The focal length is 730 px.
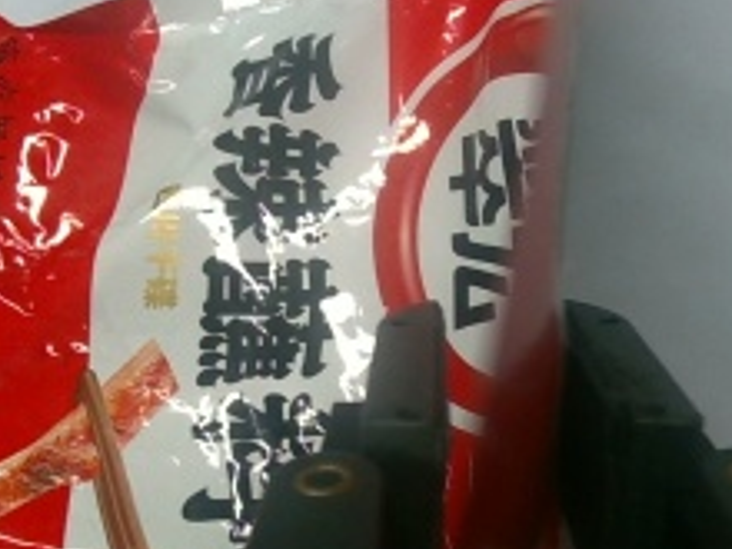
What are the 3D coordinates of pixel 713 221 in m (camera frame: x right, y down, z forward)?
(0.062, -0.010, 0.124)

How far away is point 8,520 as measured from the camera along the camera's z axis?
0.134 m

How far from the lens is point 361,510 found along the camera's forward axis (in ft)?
0.207

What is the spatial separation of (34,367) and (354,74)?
87mm

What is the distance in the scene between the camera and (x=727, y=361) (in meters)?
0.114

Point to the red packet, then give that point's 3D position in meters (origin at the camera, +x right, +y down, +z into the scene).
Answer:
(144, 291), at (-0.043, 0.003, 0.148)

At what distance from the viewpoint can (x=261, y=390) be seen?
13.8cm

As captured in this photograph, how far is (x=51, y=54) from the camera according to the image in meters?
0.178

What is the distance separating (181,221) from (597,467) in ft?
0.346

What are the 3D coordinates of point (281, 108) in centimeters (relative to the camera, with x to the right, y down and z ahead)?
(-1.8, -3.5, 15.9)

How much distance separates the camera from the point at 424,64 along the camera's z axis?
0.498ft

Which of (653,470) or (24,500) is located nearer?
(653,470)

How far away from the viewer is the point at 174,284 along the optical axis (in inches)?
5.81

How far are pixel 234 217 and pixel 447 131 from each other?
0.047 metres

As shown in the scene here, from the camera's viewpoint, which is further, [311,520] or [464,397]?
[464,397]

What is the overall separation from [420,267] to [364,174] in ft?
0.082

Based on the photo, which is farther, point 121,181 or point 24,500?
point 121,181

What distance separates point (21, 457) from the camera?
0.137m
